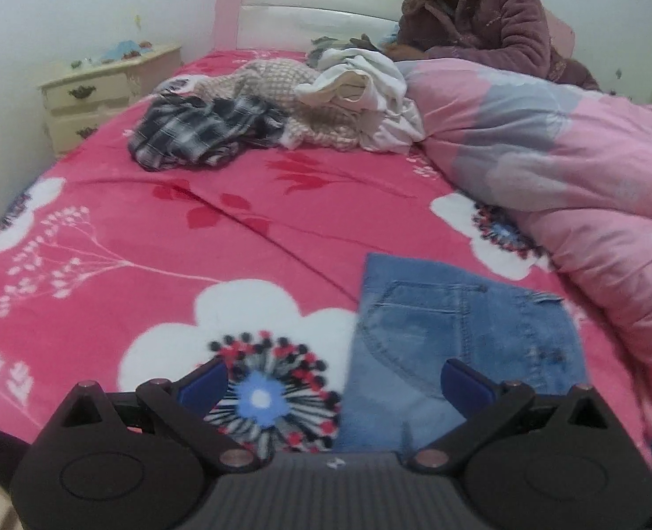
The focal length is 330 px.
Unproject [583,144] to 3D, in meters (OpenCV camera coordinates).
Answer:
(0.340, -0.169, 0.318)

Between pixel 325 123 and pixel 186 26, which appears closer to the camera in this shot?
pixel 325 123

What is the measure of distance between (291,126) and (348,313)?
1.231 ft

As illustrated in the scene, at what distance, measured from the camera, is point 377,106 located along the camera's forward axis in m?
0.513

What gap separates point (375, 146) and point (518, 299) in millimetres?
388

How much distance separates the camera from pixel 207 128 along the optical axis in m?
0.466

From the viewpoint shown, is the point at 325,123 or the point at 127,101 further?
the point at 127,101

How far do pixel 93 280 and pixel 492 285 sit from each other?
425 millimetres

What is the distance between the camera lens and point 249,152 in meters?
0.524

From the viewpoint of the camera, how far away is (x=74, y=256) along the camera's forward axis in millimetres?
315

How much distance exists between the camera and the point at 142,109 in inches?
25.25

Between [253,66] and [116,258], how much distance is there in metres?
0.494

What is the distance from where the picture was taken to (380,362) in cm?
24.6

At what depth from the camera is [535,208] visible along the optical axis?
40.9 cm

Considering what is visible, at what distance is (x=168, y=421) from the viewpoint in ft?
0.225

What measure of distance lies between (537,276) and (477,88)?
11.94 inches

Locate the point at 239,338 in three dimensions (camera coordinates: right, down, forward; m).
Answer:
(-0.078, 0.066, 0.285)

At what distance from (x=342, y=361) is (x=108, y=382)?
8.34 inches

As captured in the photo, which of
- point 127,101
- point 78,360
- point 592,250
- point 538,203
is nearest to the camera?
point 78,360

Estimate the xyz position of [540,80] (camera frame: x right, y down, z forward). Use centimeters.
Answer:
(33.4, -29.9, 37.7)

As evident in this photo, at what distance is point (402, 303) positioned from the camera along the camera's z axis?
285mm

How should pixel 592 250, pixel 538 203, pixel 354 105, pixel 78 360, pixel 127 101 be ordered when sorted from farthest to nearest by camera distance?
pixel 127 101 > pixel 354 105 > pixel 538 203 > pixel 592 250 > pixel 78 360

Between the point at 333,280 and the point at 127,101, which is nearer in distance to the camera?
the point at 333,280
